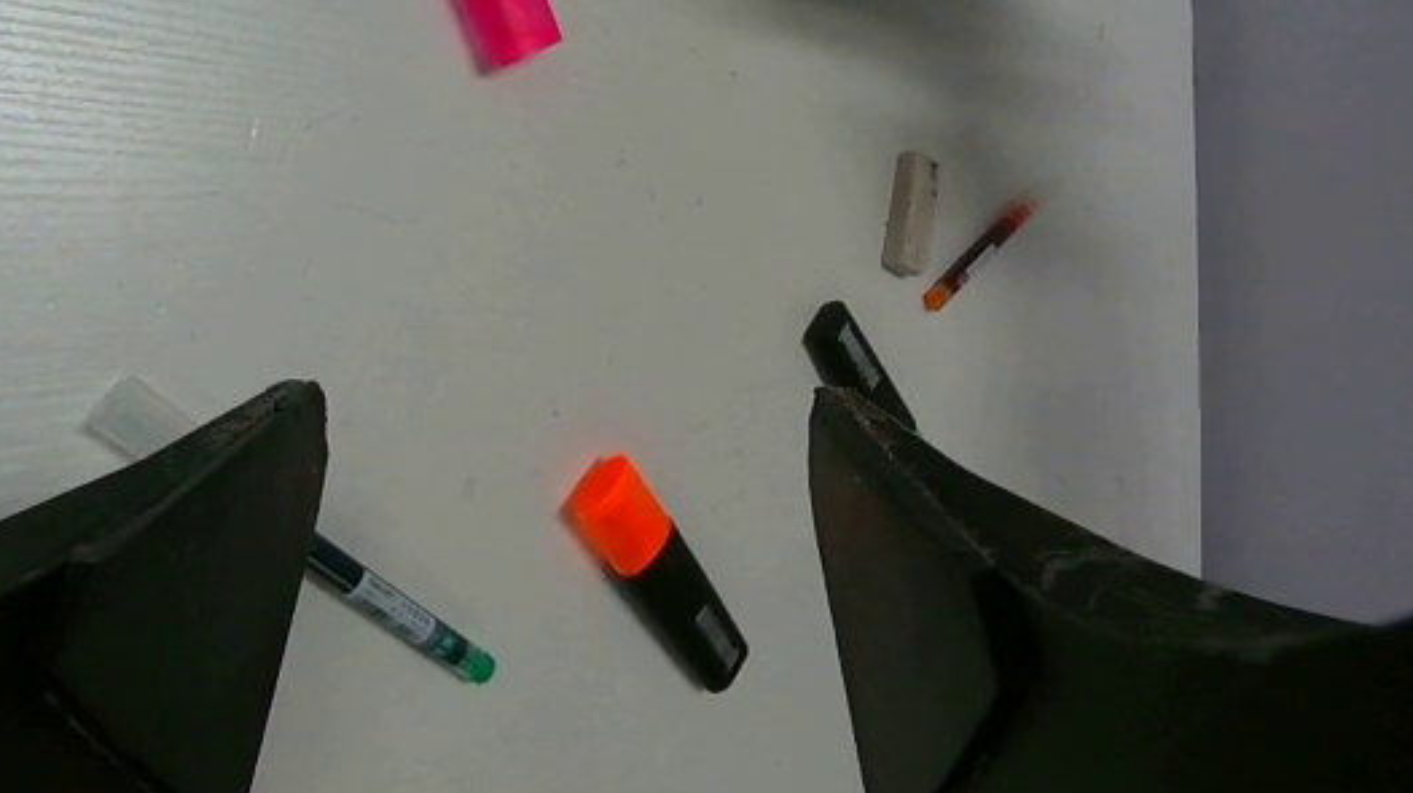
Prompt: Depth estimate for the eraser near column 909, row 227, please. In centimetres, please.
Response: 47.1 cm

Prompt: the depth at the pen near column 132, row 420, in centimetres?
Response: 25.3 cm

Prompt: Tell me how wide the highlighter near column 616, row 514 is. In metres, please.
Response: 0.027 m

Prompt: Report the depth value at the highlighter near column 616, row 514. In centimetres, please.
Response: 34.2 cm

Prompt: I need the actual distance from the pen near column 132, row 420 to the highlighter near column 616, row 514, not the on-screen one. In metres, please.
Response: 0.153 m

